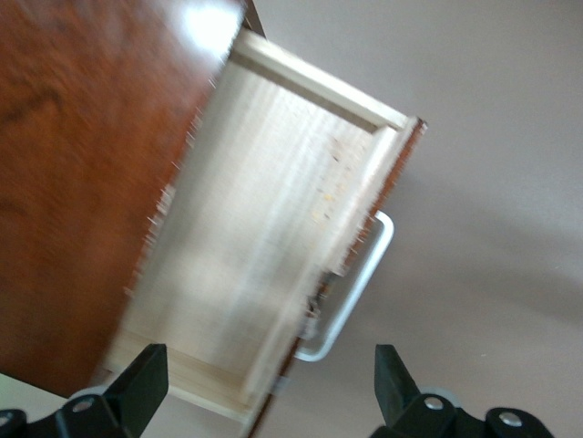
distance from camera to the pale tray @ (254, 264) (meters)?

0.363

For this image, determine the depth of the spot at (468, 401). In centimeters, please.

52.0

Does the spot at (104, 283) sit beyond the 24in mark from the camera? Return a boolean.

False

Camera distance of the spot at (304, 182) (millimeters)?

347

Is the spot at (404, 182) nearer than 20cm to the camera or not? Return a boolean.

False

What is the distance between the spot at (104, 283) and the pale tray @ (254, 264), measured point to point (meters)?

0.140

